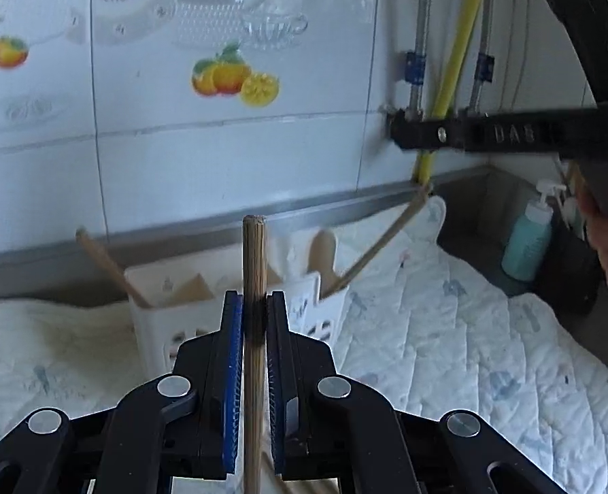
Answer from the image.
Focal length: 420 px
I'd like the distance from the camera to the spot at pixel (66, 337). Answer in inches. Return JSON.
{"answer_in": 15.7}
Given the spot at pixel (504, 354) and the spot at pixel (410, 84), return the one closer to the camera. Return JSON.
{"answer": "spot at pixel (504, 354)"}
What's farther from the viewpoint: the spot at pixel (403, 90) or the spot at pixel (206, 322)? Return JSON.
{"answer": "spot at pixel (403, 90)"}
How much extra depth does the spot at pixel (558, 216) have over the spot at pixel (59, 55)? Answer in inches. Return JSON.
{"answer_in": 10.8}
